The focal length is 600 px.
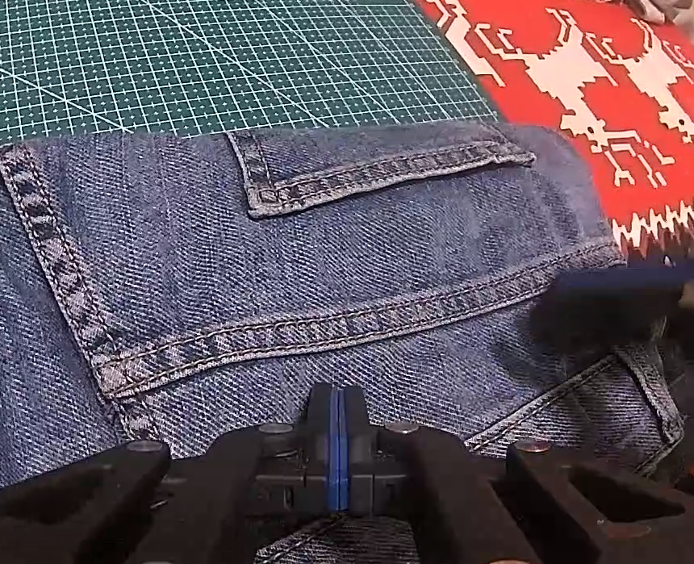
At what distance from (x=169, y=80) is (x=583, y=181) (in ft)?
0.609

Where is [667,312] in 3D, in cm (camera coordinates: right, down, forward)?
(8.3, 0.8, 13.9)

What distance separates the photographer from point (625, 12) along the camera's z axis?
1.492ft

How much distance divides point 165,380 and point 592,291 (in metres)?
0.118

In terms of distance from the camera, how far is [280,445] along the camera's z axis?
116mm

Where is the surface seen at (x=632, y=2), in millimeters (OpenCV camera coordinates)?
(262, -252, 460)

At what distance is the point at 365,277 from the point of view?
185 mm

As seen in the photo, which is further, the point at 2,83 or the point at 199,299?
the point at 2,83

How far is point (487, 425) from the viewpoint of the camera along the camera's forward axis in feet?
0.568

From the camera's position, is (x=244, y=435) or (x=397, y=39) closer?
(x=244, y=435)

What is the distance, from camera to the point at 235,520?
0.078 meters

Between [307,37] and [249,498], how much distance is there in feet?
0.823

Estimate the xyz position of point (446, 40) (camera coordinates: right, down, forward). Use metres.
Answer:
(0.058, -0.140, 0.326)

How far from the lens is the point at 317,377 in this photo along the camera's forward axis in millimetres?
163

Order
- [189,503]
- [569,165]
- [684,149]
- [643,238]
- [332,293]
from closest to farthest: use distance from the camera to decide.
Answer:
[189,503] < [332,293] < [569,165] < [643,238] < [684,149]

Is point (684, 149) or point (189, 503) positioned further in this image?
point (684, 149)

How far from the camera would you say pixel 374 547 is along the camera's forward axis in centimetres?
14.6

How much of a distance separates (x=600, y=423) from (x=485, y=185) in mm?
98

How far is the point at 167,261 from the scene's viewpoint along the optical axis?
0.167 meters

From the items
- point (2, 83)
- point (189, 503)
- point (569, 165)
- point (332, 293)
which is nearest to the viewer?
point (189, 503)

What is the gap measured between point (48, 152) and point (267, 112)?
10.6 centimetres

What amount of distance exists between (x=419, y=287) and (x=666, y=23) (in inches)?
18.99

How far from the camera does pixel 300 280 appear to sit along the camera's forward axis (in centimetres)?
17.7
